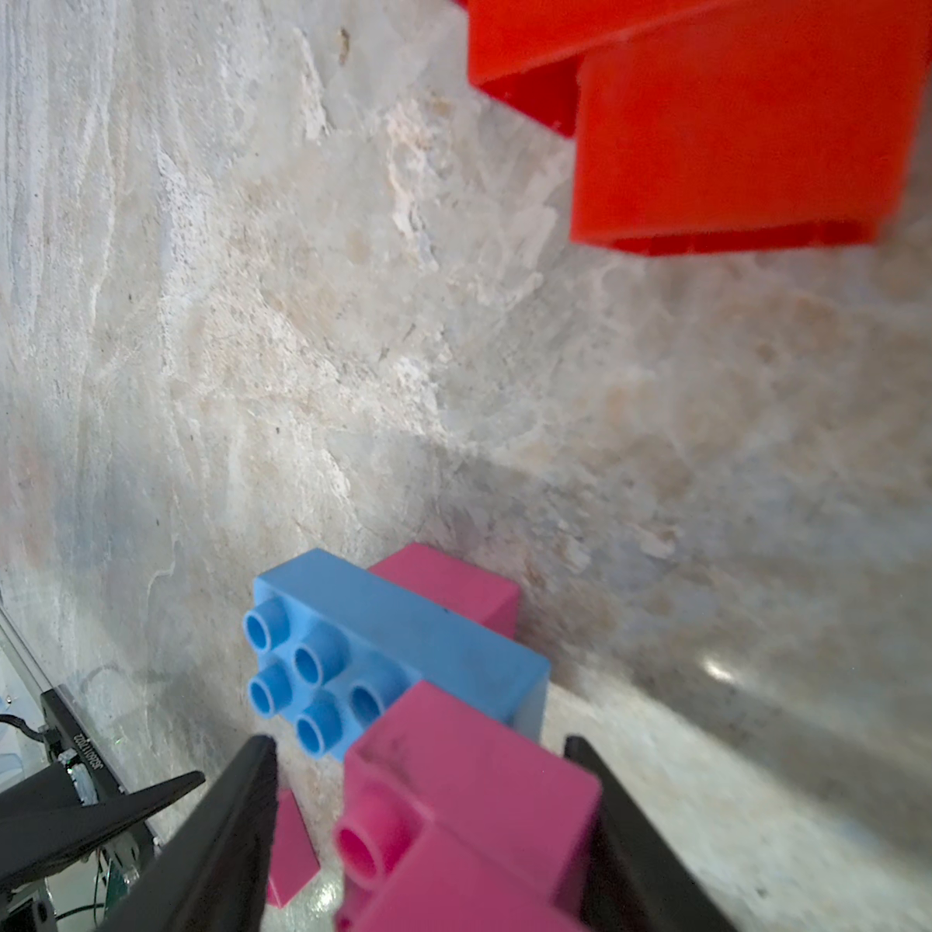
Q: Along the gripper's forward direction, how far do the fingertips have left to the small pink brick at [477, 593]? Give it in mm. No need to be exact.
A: 30 millimeters
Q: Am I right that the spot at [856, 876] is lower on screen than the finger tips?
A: yes
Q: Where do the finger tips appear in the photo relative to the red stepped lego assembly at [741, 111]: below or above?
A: below
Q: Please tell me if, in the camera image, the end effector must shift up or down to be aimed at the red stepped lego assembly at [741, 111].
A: up
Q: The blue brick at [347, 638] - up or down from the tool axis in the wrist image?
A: up
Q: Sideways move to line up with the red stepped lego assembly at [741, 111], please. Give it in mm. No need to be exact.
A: 31 millimeters to the right
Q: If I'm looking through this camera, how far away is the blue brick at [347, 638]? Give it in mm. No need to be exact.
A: 102 millimeters
